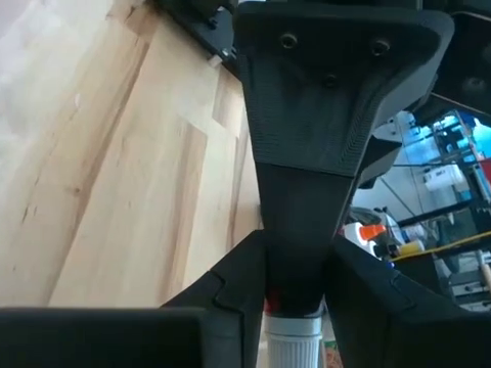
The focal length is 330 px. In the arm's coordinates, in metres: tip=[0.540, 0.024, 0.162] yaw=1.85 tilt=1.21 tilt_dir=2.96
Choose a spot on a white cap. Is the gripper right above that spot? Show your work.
White cap: pixel (293, 332)
Where the gripper would land: (67, 323)
Offset right in the image ≈ 0.001 m
Offset up in the image ≈ -0.027 m
Image right, in the arm's axes = (cos(yaw), sin(yaw)) = (cos(1.85), sin(1.85)) = (-0.276, 0.961)
Image up, in the arm's axes = (-sin(yaw), cos(yaw)) = (-0.961, -0.276)
Move = offset right · image right + offset up · image up = 0.001 · (-0.276, 0.961) + (-0.027) · (-0.961, -0.276) = (0.026, 0.008) m
Target = tip + move = (0.540, 0.024) + (0.026, 0.008) = (0.566, 0.032) m
Length of the move = √(0.026² + 0.008²) = 0.027 m
Lined up (within 0.02 m)? 0.027 ≥ 0.02, so no
